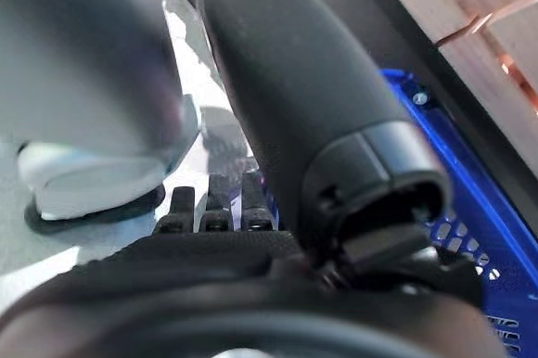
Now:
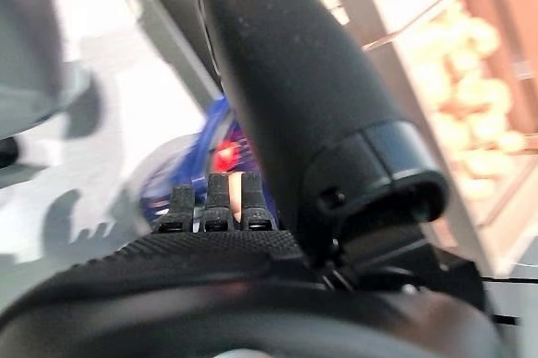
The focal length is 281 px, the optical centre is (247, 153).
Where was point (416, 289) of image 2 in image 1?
on the gripper
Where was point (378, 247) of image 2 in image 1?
on the gripper
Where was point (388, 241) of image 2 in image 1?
on the gripper
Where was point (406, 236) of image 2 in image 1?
on the gripper
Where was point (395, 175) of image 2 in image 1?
on the gripper
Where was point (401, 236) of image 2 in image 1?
on the gripper
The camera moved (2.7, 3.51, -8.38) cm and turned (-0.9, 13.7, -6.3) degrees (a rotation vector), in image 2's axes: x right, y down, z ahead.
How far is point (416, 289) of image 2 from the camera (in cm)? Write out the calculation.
Match in image 1: it moves with the camera, so can't triangulate
Depth ≈ 5.6 cm
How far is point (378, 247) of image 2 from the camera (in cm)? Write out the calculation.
Match in image 1: it moves with the camera, so can't triangulate
Depth ≈ 5.7 cm
